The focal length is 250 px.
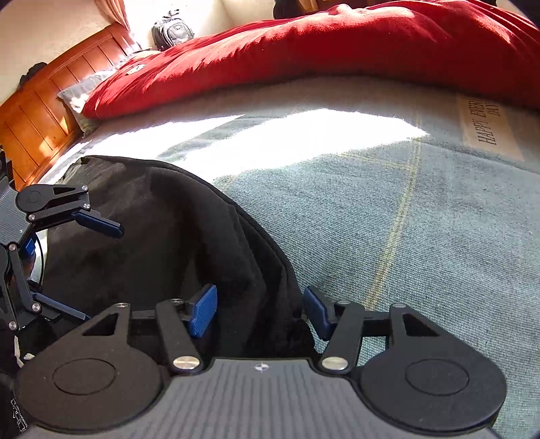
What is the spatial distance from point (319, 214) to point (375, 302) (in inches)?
3.15

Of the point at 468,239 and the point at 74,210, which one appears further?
the point at 74,210

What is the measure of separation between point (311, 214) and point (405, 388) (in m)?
0.16

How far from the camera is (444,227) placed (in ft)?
0.47

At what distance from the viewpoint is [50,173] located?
0.88 meters

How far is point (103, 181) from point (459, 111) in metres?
0.57

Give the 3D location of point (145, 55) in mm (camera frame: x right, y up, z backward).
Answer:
(-649, 979, -1026)

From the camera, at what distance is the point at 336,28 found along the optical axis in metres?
0.26

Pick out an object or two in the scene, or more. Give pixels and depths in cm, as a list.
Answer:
- red quilt (338,57): 29.8 cm
- bed (405,220): 16.0 cm

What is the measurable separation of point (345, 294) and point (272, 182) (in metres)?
0.12

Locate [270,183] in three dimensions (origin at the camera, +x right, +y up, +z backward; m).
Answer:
(0.007, 0.044, -0.226)

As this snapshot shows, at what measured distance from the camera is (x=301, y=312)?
0.12 metres

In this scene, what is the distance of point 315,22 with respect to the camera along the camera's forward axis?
0.29m

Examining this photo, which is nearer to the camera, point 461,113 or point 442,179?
point 442,179

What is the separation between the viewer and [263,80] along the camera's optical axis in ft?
1.31

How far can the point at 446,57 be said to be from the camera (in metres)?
0.20

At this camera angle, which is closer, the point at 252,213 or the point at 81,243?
the point at 252,213

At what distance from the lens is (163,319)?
81 millimetres
